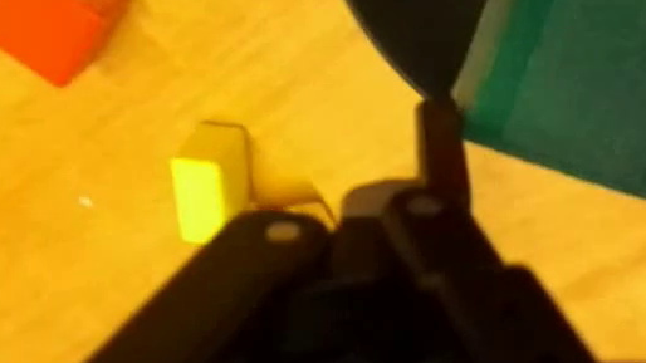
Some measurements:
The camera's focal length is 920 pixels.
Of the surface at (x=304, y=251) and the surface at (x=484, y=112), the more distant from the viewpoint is the surface at (x=484, y=112).
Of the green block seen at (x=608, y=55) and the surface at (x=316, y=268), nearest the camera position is the surface at (x=316, y=268).
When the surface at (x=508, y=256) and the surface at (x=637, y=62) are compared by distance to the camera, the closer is the surface at (x=637, y=62).
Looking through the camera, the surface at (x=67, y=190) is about 40.6 cm away.
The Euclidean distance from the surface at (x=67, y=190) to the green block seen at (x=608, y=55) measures 30.4 cm.
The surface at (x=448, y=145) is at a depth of 14.5 cm.
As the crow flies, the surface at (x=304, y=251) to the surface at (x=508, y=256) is 25.8 cm.
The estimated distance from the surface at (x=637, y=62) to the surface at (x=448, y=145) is 3.4 cm.
